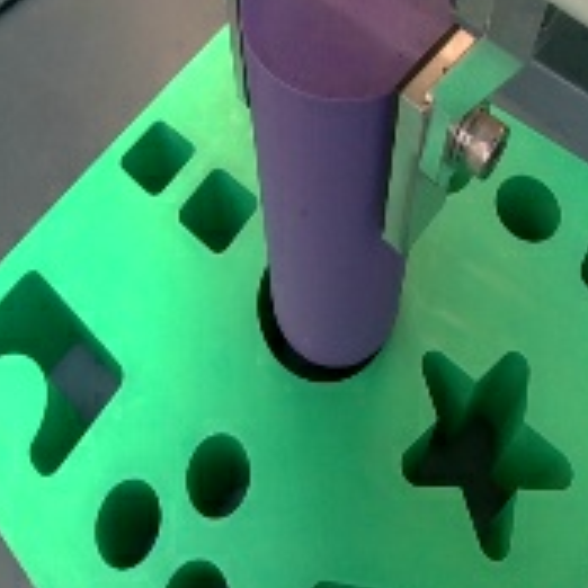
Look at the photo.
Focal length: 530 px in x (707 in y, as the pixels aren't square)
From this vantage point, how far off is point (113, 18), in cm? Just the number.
36.2
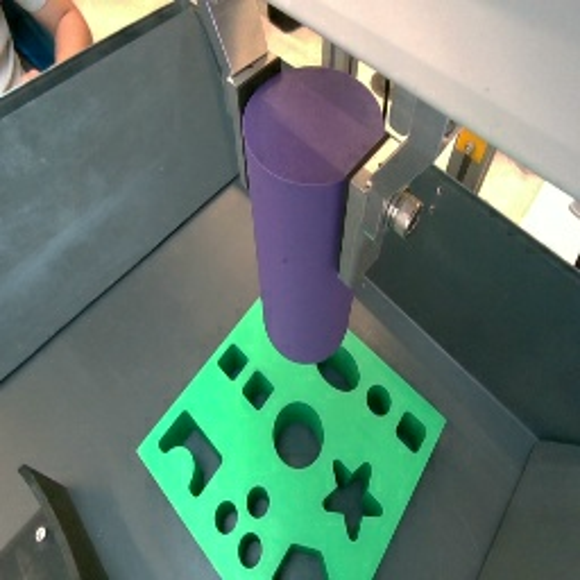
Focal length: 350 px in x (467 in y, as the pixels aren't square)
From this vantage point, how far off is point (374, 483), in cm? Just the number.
34.4
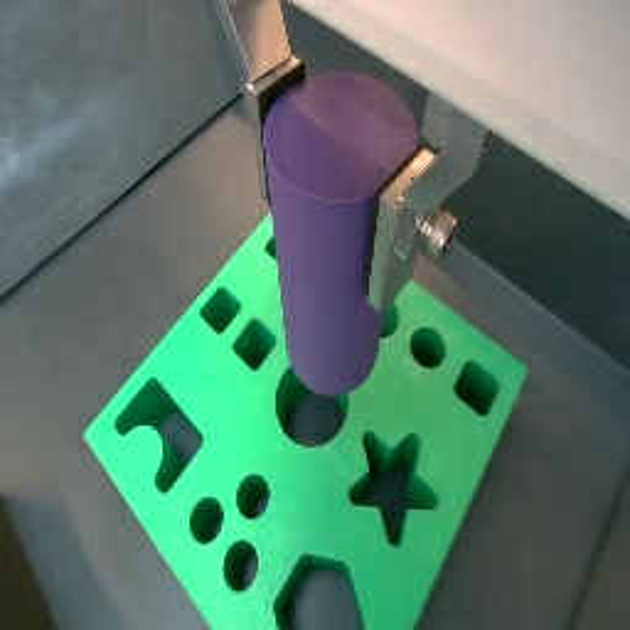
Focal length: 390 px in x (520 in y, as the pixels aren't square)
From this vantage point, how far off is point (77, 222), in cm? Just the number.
42.6
